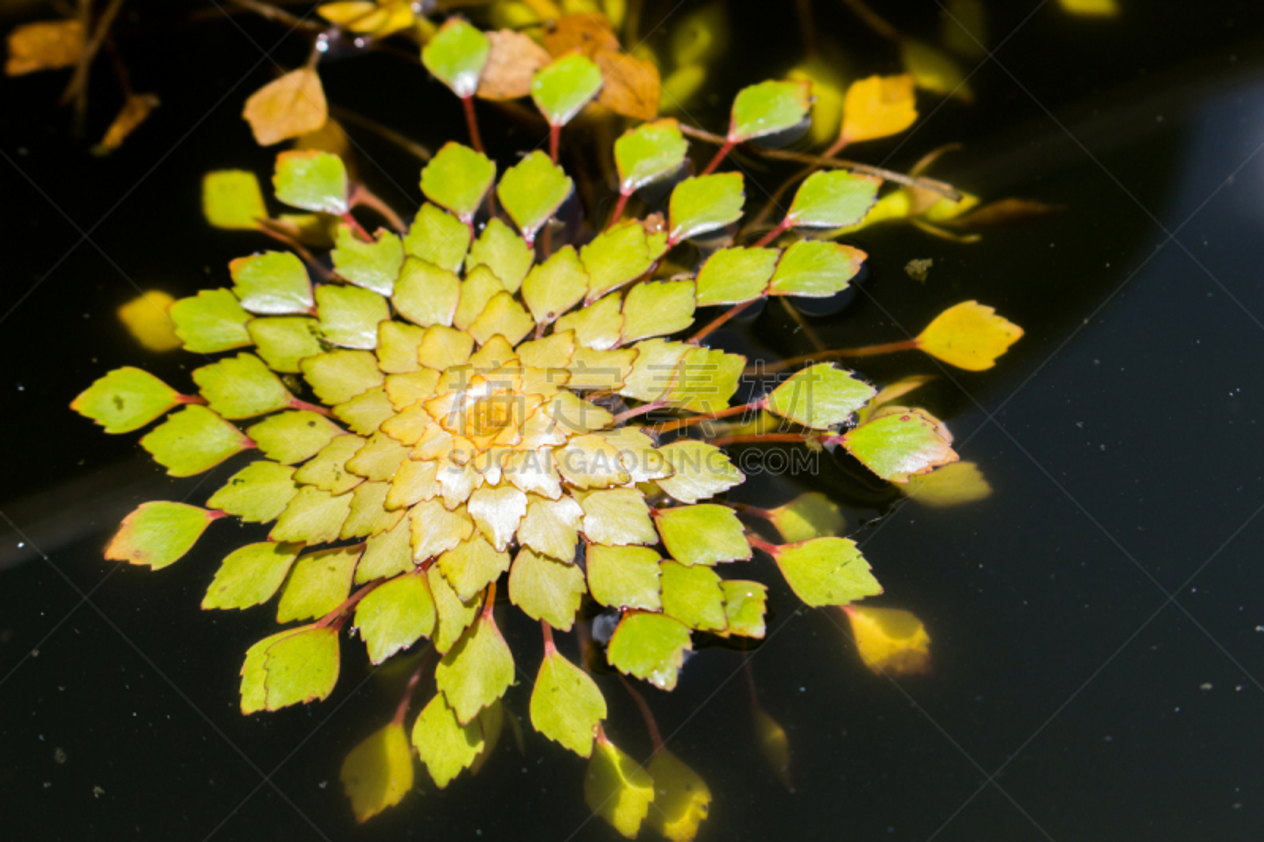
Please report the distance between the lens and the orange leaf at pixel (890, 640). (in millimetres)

152

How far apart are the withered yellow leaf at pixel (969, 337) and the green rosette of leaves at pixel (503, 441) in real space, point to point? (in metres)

0.073

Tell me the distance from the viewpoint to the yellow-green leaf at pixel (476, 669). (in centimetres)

14.0

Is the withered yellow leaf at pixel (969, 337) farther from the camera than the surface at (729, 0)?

no

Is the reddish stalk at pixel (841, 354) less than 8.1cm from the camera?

no

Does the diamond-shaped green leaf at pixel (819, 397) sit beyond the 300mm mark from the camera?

no

